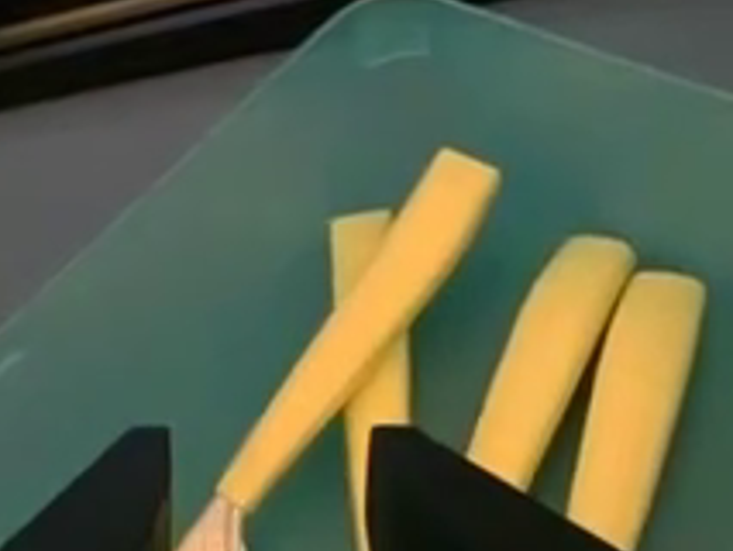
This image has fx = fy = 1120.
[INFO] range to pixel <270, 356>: 0.301 meters
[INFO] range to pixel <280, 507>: 0.274 meters
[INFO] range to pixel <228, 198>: 0.290 meters
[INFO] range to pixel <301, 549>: 0.267 meters
